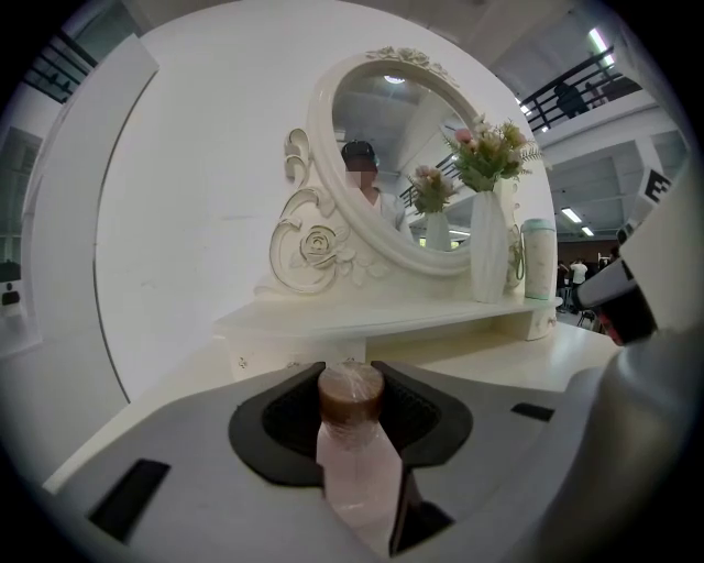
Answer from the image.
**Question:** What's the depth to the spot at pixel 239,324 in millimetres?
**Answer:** About 166 millimeters

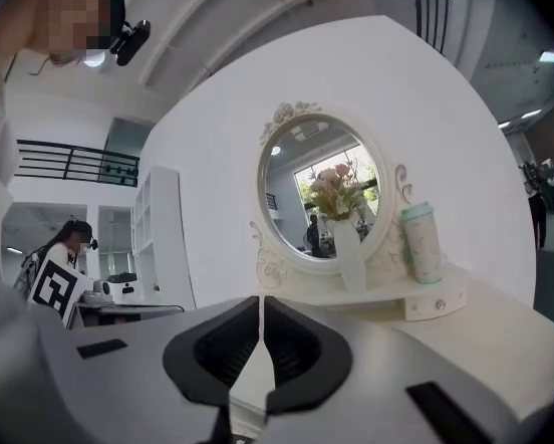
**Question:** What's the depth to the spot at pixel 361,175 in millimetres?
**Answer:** About 469 millimeters

